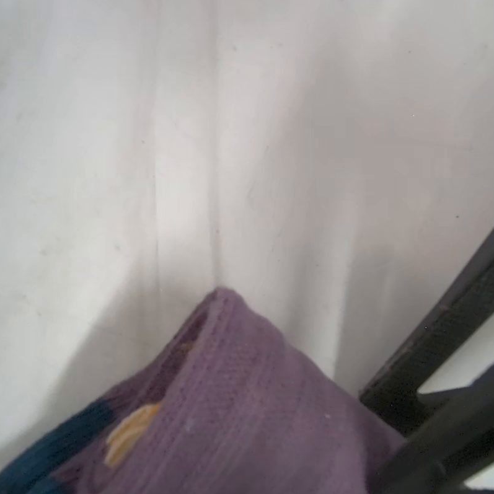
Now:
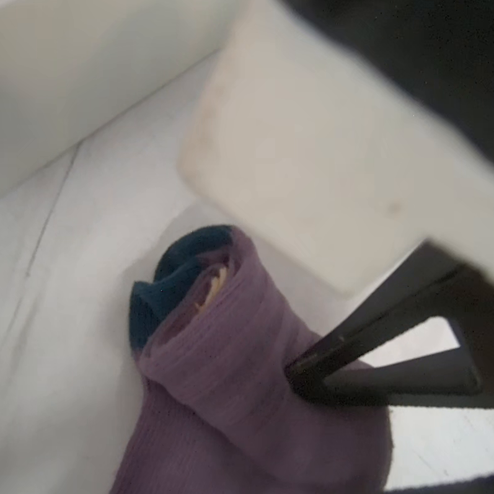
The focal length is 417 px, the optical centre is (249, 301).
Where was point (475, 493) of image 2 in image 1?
moved
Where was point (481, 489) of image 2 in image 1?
moved
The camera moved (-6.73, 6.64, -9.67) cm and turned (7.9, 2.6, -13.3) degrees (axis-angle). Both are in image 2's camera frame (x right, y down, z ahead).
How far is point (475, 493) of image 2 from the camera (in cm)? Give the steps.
Same point in image 1: it moved, so can't triangulate
Estimated depth ≈ 7.4 cm
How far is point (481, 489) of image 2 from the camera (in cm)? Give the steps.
Same point in image 1: it moved, so can't triangulate
Estimated depth ≈ 7.4 cm
